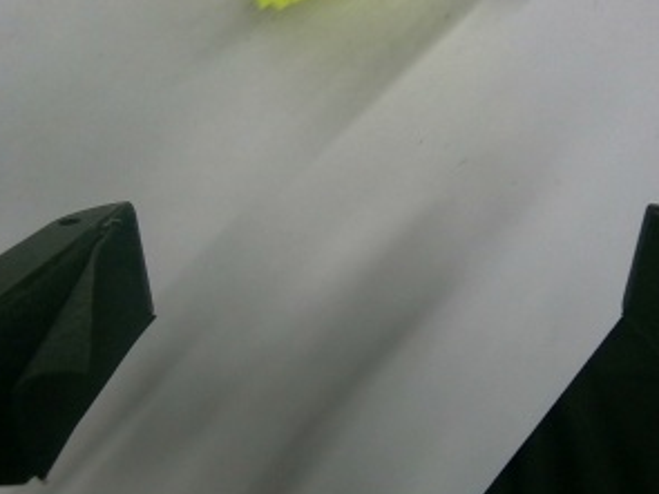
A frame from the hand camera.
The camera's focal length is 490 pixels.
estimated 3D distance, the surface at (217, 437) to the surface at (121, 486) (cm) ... 2.4
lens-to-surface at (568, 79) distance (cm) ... 13.1
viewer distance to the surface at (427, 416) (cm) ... 13.1
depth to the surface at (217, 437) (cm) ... 12.1
